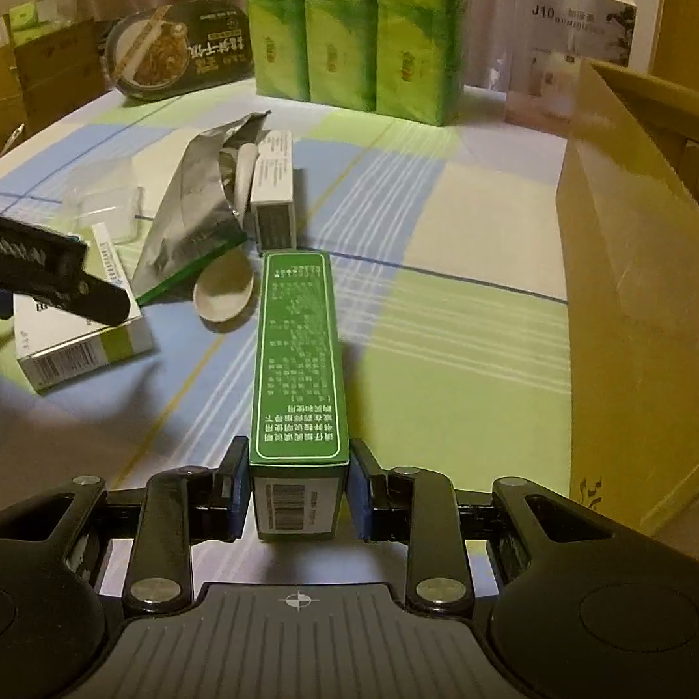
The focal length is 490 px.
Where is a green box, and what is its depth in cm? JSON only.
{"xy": [300, 433], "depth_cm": 12.6}
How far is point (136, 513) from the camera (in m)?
0.082
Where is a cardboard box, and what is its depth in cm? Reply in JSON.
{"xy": [687, 204], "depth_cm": 10.5}
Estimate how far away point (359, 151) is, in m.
0.412
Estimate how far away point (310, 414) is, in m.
0.130
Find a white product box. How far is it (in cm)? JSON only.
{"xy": [271, 204], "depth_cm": 28.5}
